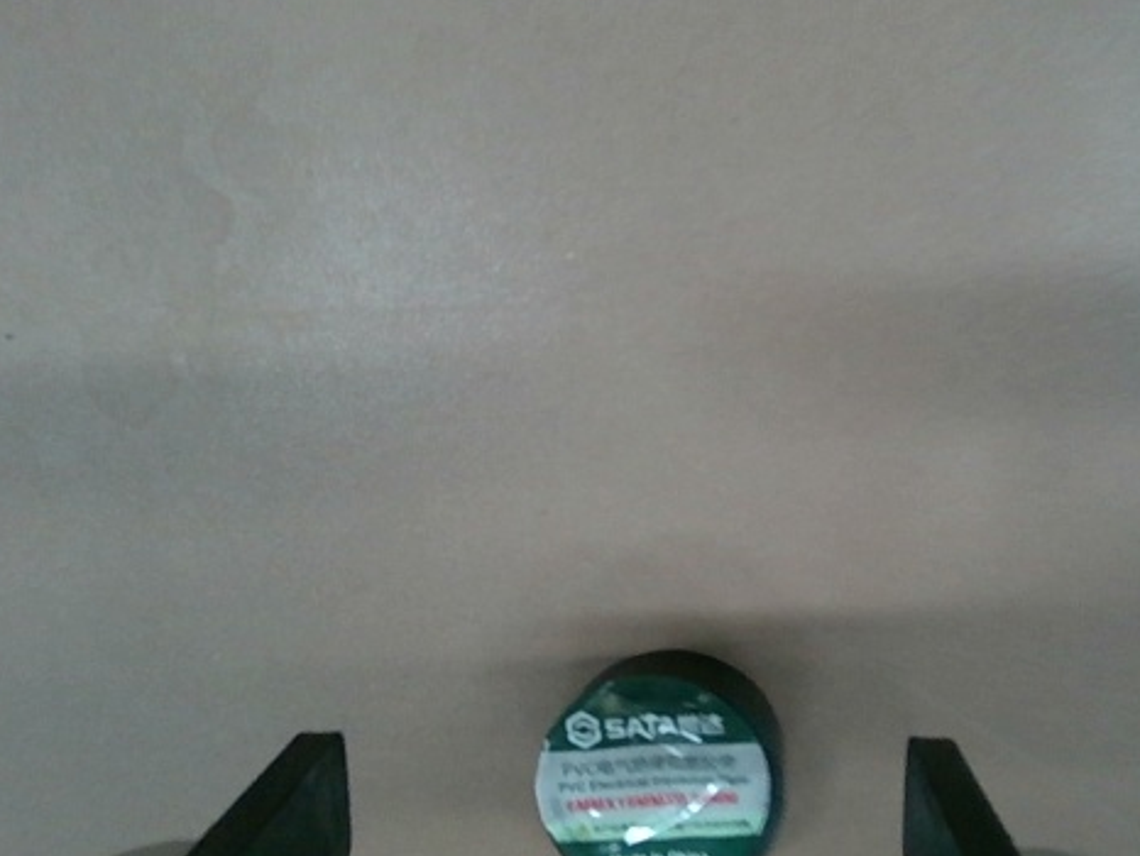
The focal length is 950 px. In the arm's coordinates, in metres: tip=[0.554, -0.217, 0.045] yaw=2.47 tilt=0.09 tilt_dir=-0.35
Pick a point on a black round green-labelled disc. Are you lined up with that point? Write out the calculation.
Black round green-labelled disc: pixel (661, 776)
Where the gripper would land: (648, 723)
Error right in the image ≈ 0.003 m
Error up in the image ≈ -0.012 m
Image right, in the arm's axes = (cos(yaw), sin(yaw)) = (cos(2.47), sin(2.47)) = (-0.783, 0.622)
Image up, in the arm's axes = (-sin(yaw), cos(yaw)) = (-0.622, -0.783)
Move = error right · image right + error up · image up = 0.003 · (-0.783, 0.622) + (-0.012) · (-0.622, -0.783) = (0.005, 0.011) m
Target = tip + move = (0.554, -0.217) + (0.005, 0.011) = (0.559, -0.206) m
Length of the move = √(0.005² + 0.011²) = 0.012 m
Lined up (within 0.02 m)? 0.012 < 0.02, so yes
